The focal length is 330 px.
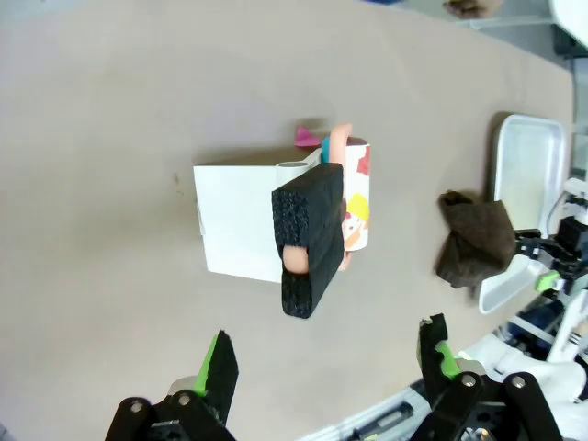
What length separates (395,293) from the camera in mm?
445

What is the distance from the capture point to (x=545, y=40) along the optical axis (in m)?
2.004

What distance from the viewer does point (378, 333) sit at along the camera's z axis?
17.93 inches

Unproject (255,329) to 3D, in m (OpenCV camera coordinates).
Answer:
(-0.043, 0.117, 0.362)

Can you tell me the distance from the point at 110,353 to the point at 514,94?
689mm

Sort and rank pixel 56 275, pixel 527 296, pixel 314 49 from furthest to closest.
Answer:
pixel 527 296
pixel 314 49
pixel 56 275

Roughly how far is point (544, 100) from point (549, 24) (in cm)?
287.1

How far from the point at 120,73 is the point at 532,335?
2640 millimetres

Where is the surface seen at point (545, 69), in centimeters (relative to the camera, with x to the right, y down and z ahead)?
(51.2, -31.8, 48.7)

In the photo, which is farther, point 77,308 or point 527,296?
point 527,296

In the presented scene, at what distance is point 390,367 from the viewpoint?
0.499m

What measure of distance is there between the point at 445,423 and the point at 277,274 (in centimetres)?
21.3

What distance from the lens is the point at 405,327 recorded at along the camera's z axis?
482 millimetres

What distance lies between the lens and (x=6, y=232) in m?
0.220

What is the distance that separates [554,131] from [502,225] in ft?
1.179

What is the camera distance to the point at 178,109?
263mm

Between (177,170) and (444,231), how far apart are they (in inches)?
14.58

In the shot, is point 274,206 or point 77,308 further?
point 77,308

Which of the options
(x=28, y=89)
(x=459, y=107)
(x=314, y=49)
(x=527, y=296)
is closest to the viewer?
(x=28, y=89)

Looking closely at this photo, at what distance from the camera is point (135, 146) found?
0.840 feet

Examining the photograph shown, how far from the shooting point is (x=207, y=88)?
26.7 cm

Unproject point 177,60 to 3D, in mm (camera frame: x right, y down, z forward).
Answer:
(-98, -140, 248)
